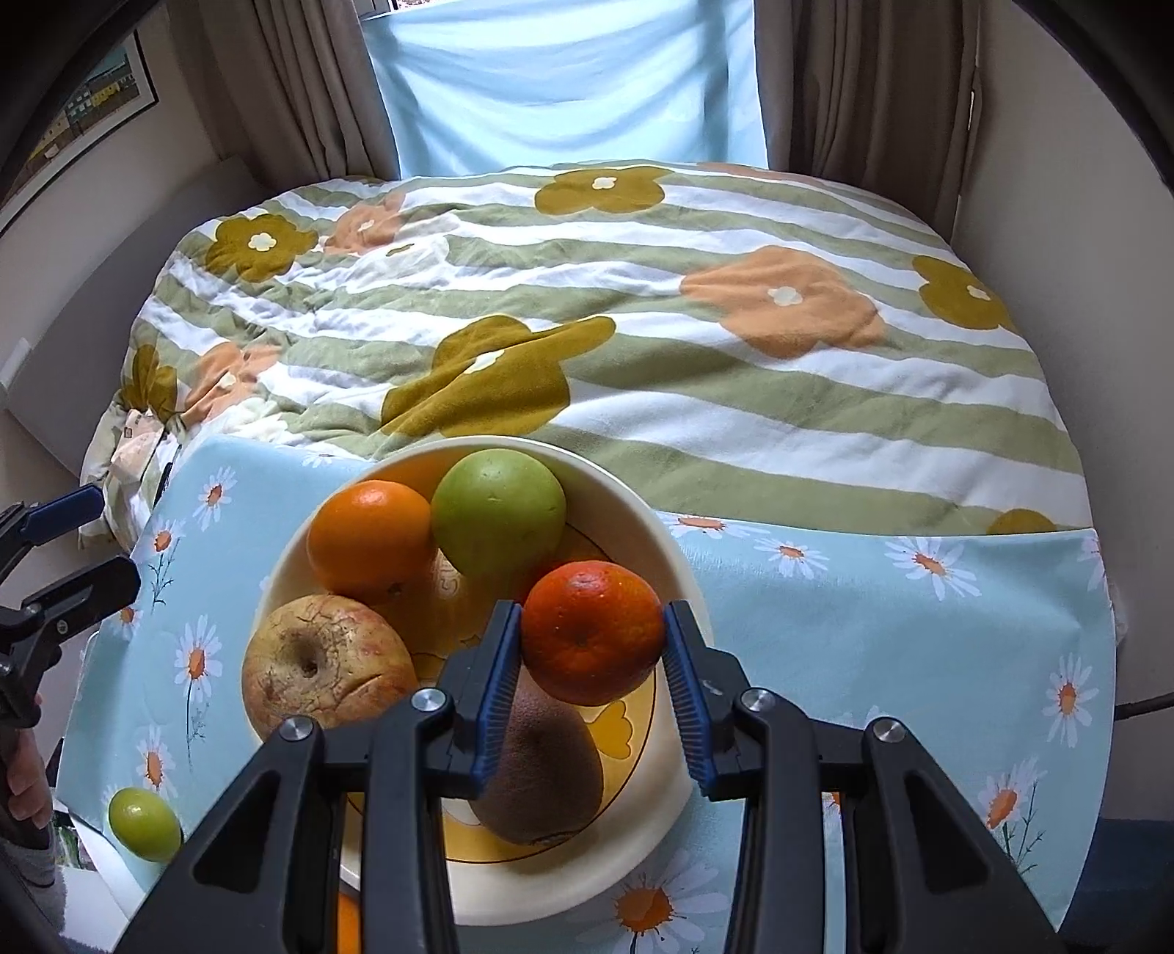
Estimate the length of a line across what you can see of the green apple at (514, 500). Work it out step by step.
Physical size ≈ 5.2 cm
Edge pixels: (448, 558), (551, 470)
Apparent size = √((551 − 448)² + (558 − 470)²) = 135 px
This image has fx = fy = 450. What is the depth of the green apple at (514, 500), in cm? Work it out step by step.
Distance = focal length × physical size / apparent size = 450 × 5.2 / 135 = 17.3 cm
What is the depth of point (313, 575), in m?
0.187
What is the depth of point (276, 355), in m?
0.674
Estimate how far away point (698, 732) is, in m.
0.074
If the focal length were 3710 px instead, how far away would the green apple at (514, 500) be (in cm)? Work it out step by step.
Distance = focal length × physical size / apparent size = 3710 × 5.2 / 135 = 142.9 cm
